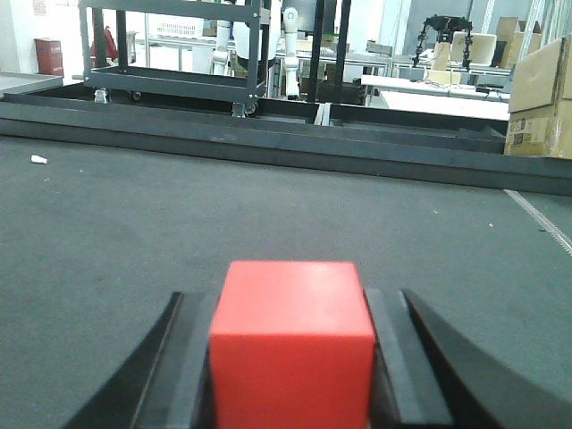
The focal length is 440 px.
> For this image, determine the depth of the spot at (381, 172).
38.9 inches
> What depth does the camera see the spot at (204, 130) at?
39.5 inches
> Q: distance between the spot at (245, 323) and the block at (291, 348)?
0.4 inches
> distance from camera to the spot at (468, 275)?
24.7 inches
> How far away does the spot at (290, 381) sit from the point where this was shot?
3.5 inches
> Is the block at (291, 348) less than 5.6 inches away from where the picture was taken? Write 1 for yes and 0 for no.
1
